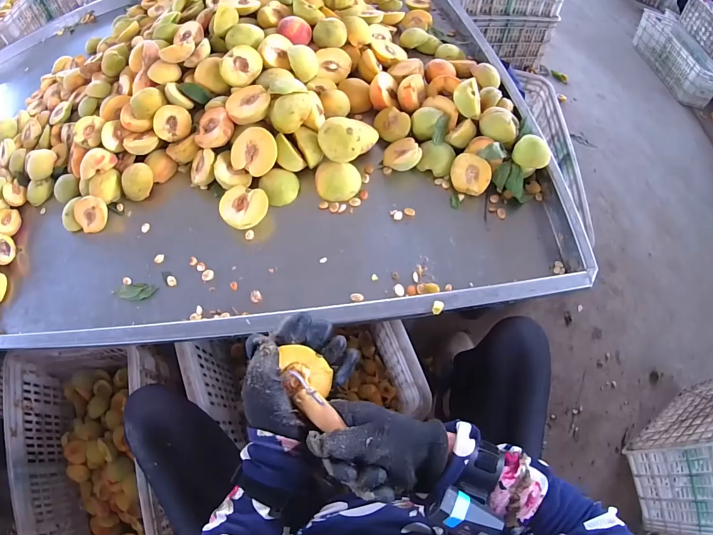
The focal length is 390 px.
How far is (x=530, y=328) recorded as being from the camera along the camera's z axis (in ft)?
1.408

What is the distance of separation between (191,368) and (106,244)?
248mm

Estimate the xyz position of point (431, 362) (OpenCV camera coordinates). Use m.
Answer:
(0.172, 0.212, 0.843)

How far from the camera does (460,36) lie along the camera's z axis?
72.1 cm

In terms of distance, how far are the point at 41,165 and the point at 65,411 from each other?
0.573m

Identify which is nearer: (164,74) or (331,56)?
(164,74)

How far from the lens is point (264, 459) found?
0.302 m

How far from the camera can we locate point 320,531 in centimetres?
35.7

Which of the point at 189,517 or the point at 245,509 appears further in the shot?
the point at 189,517

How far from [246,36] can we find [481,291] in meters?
0.531

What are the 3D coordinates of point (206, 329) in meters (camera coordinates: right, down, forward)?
(-0.175, 0.073, 0.424)

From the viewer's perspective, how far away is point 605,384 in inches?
32.89

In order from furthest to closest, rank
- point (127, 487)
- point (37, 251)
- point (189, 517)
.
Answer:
1. point (127, 487)
2. point (37, 251)
3. point (189, 517)

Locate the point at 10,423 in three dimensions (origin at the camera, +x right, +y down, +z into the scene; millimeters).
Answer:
(-676, 312, 484)

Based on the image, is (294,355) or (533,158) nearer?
(294,355)

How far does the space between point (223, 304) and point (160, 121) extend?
1.036 ft

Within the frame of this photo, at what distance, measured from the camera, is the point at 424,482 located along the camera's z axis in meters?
0.302

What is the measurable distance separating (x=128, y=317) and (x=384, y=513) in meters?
0.420

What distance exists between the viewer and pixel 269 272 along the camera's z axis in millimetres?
506

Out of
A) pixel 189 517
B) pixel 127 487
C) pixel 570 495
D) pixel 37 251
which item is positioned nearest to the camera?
pixel 570 495

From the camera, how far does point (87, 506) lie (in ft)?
2.012

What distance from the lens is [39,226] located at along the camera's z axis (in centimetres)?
52.7

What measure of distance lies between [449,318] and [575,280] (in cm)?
44.8
